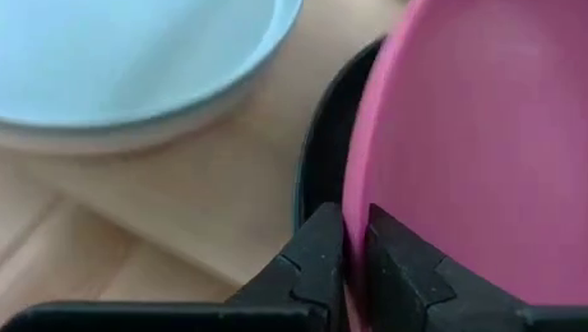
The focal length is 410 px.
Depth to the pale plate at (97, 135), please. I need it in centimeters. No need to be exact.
15 cm
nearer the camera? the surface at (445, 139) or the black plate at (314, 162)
The surface at (445, 139)
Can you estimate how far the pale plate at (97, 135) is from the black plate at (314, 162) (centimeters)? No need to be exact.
8 cm
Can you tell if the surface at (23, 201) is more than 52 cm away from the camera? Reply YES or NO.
NO
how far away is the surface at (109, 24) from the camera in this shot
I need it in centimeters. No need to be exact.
19 cm
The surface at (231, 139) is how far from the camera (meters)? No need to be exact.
0.19 m
